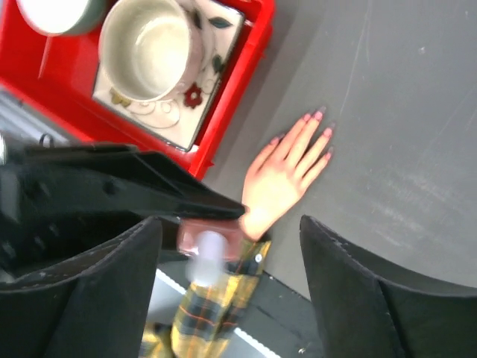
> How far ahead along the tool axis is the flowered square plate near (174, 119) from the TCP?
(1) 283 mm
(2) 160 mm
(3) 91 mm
(1) 283 mm
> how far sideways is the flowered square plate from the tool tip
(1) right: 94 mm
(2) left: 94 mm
(2) left: 94 mm
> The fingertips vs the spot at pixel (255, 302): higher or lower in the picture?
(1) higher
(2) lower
(1) higher
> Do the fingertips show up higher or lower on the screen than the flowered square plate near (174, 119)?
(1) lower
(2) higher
(1) lower
